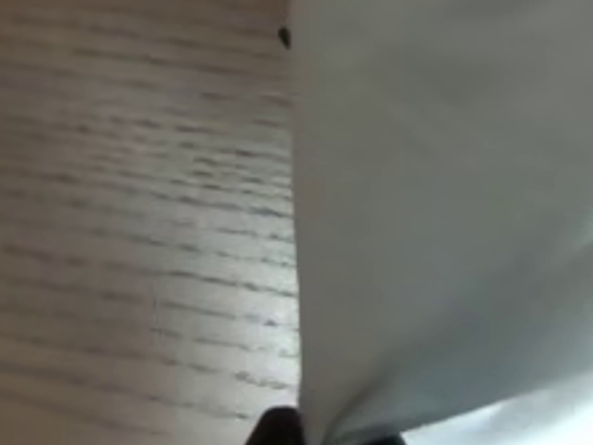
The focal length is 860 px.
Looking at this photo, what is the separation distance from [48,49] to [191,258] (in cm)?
5.1

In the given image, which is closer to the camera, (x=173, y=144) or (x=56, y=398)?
(x=173, y=144)

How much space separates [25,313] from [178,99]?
0.060 metres

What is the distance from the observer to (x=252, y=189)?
6.85 inches

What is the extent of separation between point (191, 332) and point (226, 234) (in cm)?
2.5

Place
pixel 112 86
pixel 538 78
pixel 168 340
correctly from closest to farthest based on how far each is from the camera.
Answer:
pixel 538 78
pixel 112 86
pixel 168 340

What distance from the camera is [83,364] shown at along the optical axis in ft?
0.637

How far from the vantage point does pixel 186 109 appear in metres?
0.167

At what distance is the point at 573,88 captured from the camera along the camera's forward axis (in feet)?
0.478

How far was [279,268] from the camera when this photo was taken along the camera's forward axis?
18.2cm

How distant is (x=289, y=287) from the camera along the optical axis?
0.184 meters

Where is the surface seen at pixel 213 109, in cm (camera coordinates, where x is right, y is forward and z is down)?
(-1.6, 16.7, -2.2)

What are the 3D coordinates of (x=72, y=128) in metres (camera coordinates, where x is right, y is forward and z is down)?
(-0.044, 0.170, -0.019)

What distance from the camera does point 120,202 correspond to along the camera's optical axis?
17.7 centimetres

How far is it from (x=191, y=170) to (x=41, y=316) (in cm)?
4.8

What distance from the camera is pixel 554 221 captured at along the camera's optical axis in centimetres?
14.5

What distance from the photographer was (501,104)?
14.2 centimetres

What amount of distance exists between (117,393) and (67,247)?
0.122ft

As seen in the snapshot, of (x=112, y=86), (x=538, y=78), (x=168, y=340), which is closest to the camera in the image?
(x=538, y=78)

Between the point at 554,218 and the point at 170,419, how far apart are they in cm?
10.1

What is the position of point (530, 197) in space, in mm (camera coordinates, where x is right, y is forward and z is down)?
(39, 144, -4)
